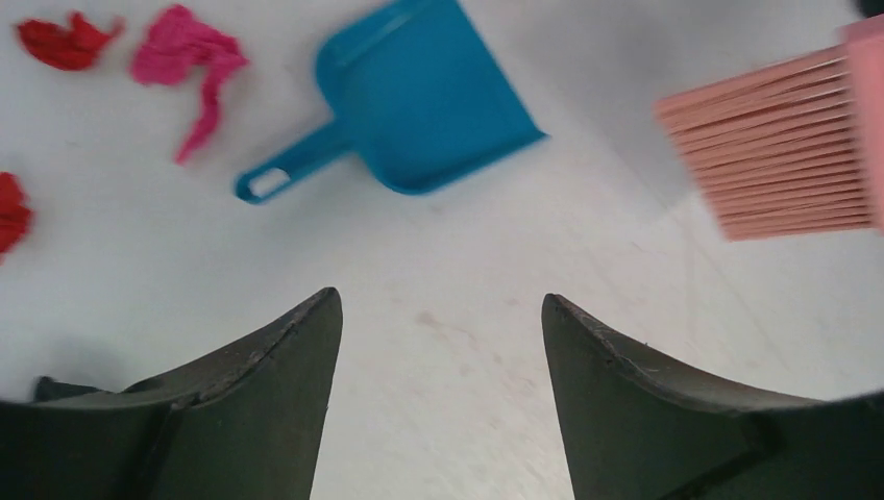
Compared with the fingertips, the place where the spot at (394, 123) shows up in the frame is higher.
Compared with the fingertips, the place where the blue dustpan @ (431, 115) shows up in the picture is higher.
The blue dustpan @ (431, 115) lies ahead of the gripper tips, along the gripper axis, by 6.8 inches.
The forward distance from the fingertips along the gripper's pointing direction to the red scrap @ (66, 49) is 7.5 inches.
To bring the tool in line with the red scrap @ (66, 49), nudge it left.
